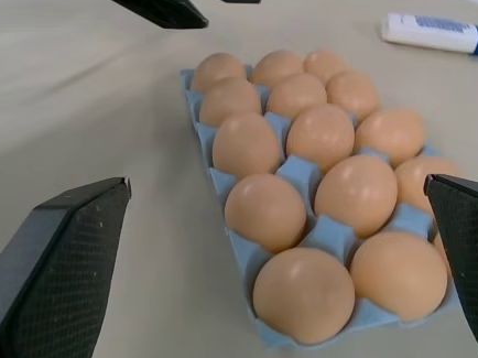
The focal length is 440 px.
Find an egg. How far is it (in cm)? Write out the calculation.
Location: (304, 289)
Edge pixels: (261, 271), (350, 317)
Size in the image = sqrt((350 - 261)^2 + (317 - 271)^2) = 100 px
Physical size ≈ 4.2 cm
Distance from the camera = focal length * physical size / size in the image = 440 * 4.2 / 100 = 18.5 cm
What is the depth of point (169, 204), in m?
0.274
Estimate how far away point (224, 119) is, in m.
0.286
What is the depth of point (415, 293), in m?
0.188
